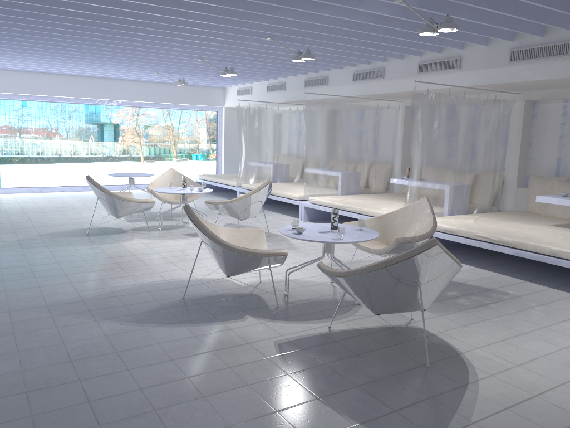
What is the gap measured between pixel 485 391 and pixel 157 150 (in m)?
11.9

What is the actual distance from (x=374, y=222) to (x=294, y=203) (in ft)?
9.71

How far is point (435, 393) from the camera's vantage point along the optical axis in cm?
257

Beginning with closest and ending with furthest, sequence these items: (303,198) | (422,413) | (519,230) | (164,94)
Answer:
(422,413) → (519,230) → (303,198) → (164,94)

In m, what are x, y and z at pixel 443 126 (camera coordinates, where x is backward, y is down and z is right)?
(-6.03, -1.06, 1.94)

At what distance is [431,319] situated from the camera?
3646mm

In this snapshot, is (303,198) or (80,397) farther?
(303,198)

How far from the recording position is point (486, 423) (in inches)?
90.9

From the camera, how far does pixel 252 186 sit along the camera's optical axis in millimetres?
9091

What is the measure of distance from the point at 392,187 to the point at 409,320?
5348mm

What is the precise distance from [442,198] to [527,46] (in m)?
1.96

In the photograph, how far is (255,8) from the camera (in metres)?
4.66

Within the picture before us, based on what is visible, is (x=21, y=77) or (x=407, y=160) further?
(x=21, y=77)

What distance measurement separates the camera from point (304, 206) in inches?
303

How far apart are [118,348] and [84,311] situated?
77cm

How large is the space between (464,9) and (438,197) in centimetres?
229

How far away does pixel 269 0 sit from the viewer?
435cm

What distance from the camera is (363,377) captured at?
2718 mm

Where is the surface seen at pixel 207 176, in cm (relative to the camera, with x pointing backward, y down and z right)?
(-1088, -82, -171)

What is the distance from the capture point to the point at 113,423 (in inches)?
87.5

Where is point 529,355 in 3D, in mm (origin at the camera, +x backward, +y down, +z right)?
(-3058, 878, 1512)

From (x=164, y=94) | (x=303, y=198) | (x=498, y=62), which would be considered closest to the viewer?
(x=498, y=62)

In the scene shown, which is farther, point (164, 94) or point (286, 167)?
point (164, 94)
